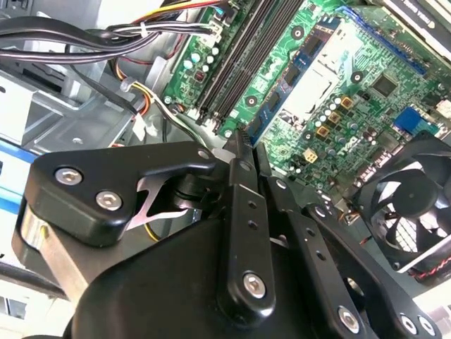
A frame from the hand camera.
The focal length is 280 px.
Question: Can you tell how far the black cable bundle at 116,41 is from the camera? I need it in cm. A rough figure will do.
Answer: about 20 cm

